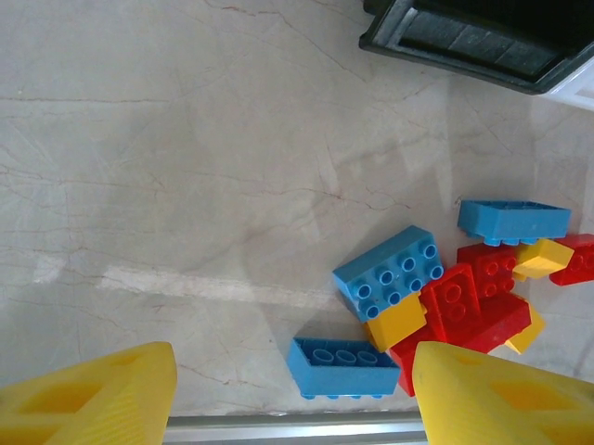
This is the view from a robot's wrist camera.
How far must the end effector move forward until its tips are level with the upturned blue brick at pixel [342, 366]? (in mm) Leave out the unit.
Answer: 86
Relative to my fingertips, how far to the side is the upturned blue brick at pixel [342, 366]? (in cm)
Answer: right: 2.9
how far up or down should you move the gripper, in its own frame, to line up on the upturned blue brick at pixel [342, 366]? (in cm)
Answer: down: 9.6
